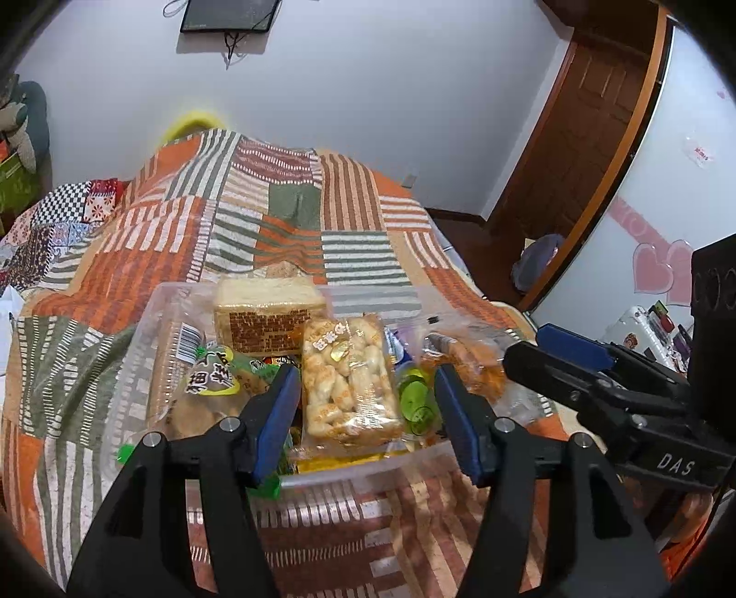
what depth is the surface at (x=377, y=439) at
Report lengths in cm. Tell me briefly.
The surface at (x=377, y=439) lies at roughly 12.3 cm from the camera.

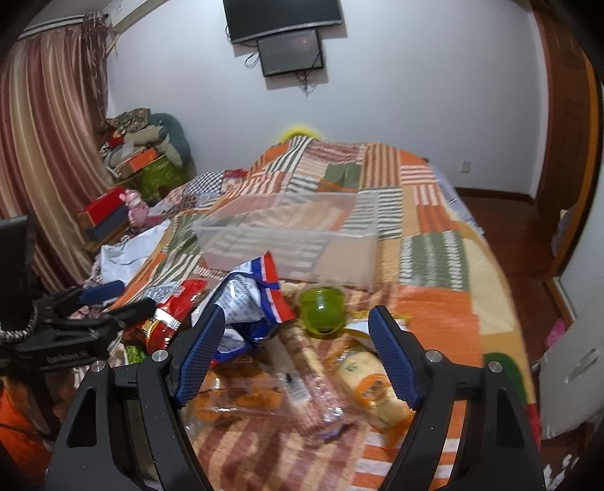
what depth is the surface at (x=405, y=388) at
Report lengths in cm. Tell me briefly.
The surface at (x=405, y=388) lies at roughly 6.5 cm from the camera.

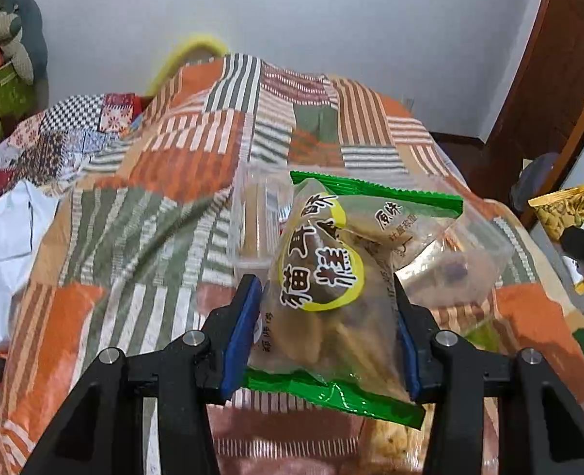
what depth is the surface at (x=115, y=25) at
Report lengths in cm. Tell me briefly.
The surface at (x=115, y=25) lies at roughly 96.6 cm from the camera.

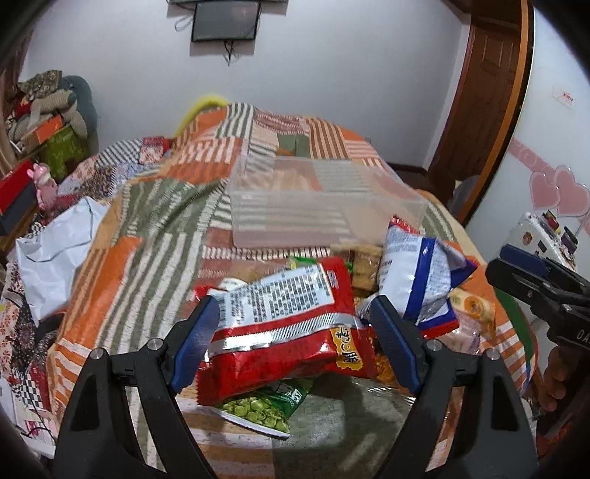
what depth is the surface at (x=120, y=244) at
Report lengths in cm. Tell me briefly.
The surface at (x=120, y=244) lies at roughly 25.6 cm from the camera.

